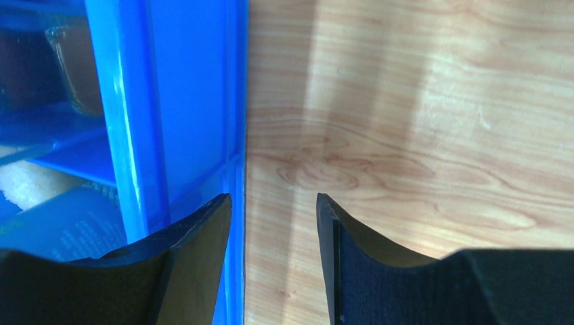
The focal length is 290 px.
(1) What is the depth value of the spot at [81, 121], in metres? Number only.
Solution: 0.168
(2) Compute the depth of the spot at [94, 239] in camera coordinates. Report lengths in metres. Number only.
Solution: 0.157
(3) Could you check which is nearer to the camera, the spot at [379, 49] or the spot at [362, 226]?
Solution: spot at [362, 226]
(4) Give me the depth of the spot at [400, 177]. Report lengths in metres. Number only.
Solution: 0.150
